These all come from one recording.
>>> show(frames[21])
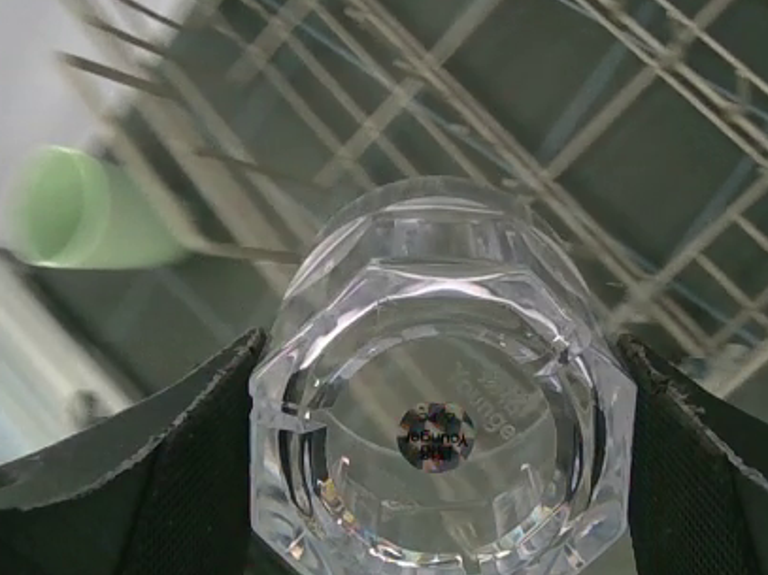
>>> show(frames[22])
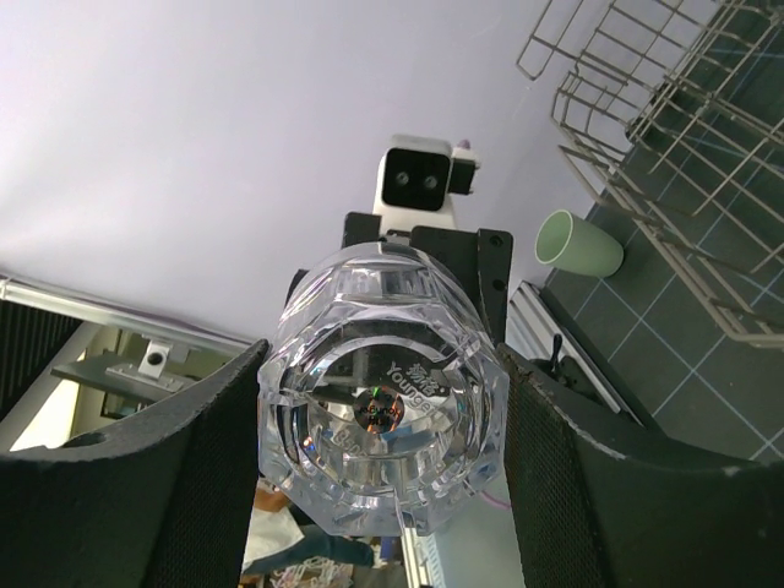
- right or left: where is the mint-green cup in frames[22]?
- Right
